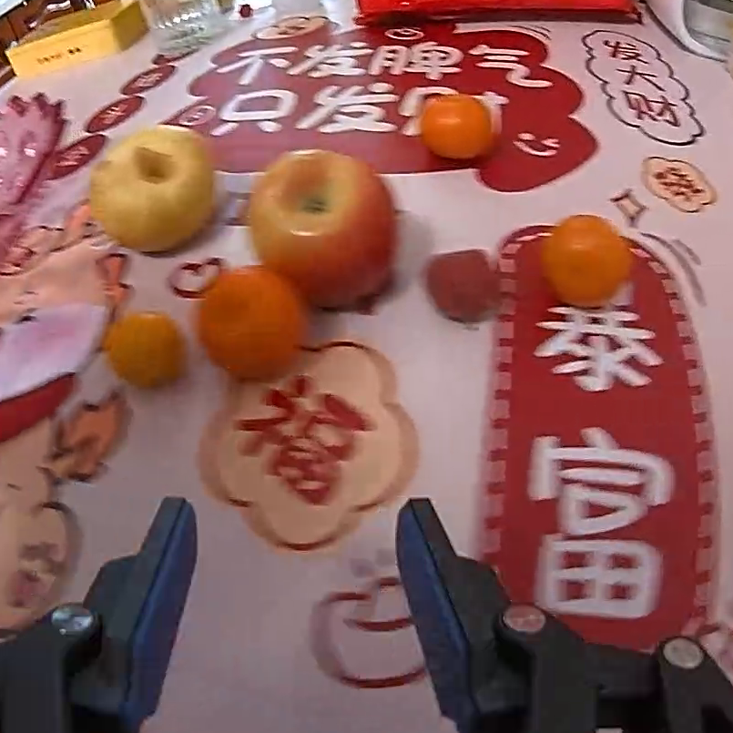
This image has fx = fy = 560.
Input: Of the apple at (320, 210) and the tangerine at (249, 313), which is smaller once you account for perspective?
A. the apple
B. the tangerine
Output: B.
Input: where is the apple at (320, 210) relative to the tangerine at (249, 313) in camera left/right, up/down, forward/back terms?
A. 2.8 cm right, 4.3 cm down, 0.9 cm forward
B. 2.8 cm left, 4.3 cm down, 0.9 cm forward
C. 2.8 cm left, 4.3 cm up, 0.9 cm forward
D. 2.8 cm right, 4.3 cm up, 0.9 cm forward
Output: D.
